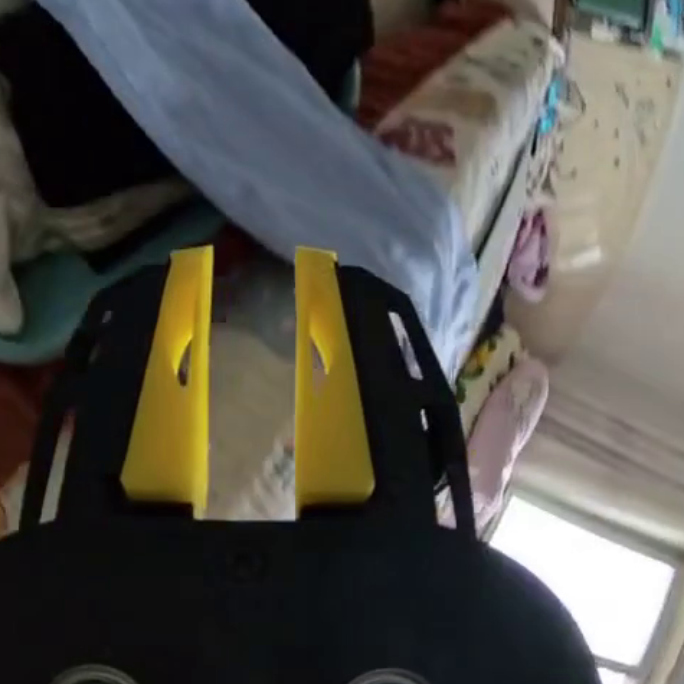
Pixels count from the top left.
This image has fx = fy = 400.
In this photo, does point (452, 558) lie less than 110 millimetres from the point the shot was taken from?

yes

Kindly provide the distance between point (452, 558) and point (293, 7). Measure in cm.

My estimate is 42.6 centimetres.

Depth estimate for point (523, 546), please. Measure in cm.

Estimated at 264.6 centimetres.

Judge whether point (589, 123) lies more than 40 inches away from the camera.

yes

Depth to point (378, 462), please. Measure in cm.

The camera is 7.5 centimetres from point (378, 462).

